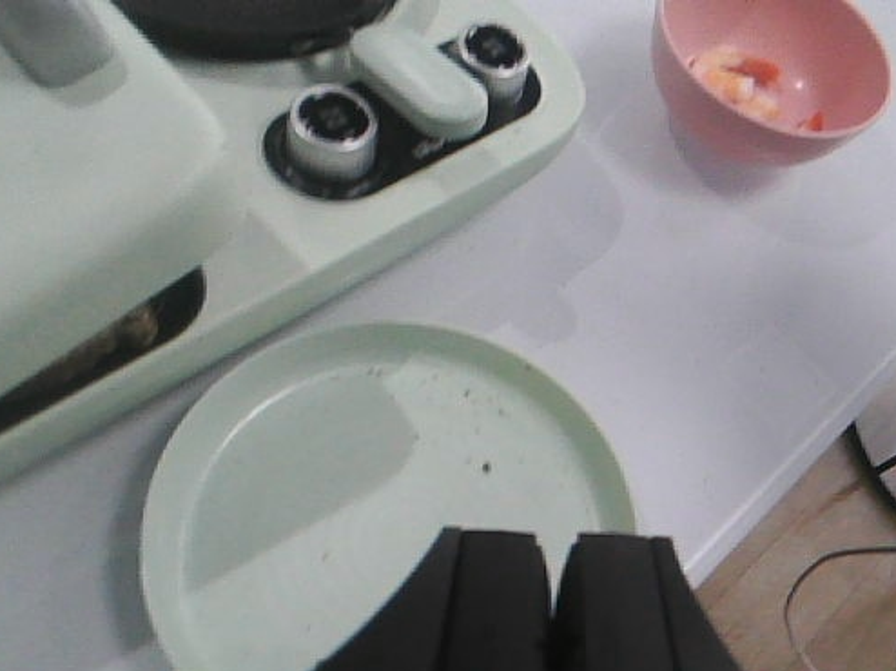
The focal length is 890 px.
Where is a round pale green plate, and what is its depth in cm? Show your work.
Pixel: (312, 476)
Endpoints: (141, 580), (571, 399)
Apparent size = sqrt((571 - 141)**2 + (580 - 399)**2) = 467 px
Actual size ~ 17.8 cm
Distance from the camera = focal length * actual size / apparent size = 890 * 17.8 / 467 = 33.9 cm
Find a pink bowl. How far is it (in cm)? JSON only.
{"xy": [824, 46], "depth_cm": 51.0}
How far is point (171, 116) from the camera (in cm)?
25.8
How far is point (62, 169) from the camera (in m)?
0.248
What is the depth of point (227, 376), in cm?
34.2
